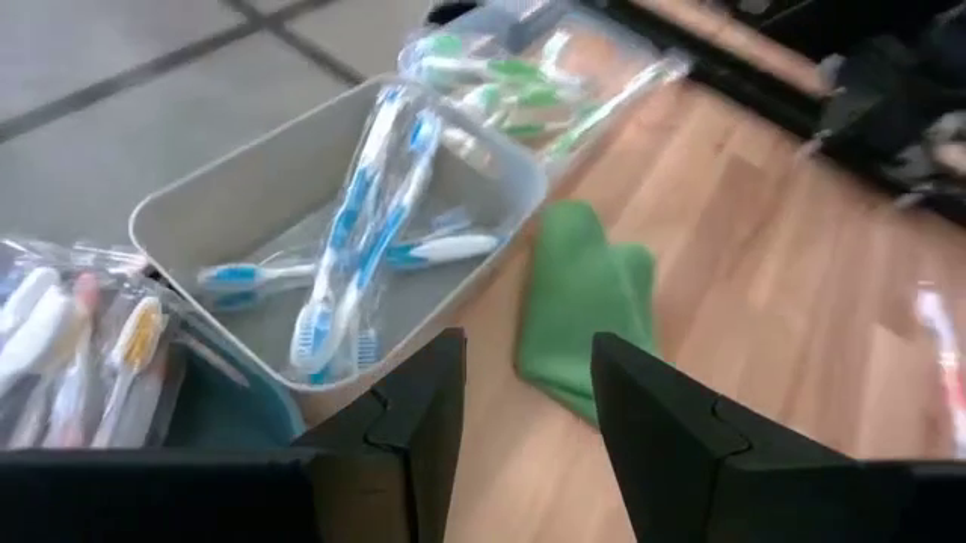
find the forward offset of the white bin @ (347, 227) from the fingertips along the approach axis
Answer in centimeters. Just the number.
17.2

What does the arm have to do, in the gripper's frame, to bring its fingertips to the dark bin @ (251, 403) in centimeters? Just the number. Use signs: + is left and up and forward.
[11.9, -7.8, 9.5]

The white bin @ (347, 227) - right of the hand or not? Write 1 for yes and 0 for no.
0

